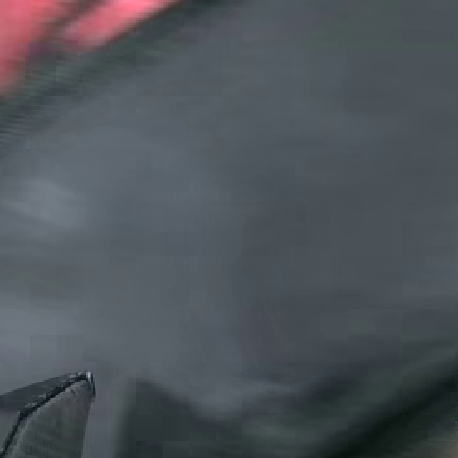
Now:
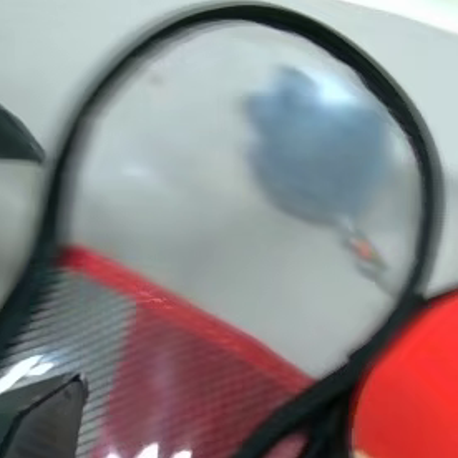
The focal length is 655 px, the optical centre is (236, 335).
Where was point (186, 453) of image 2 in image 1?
hidden
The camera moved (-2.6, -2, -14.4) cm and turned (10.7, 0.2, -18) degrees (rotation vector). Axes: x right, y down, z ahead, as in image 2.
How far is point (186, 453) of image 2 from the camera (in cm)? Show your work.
In image 1: hidden, so can't triangulate
Depth by eye ≈ 25.5 cm
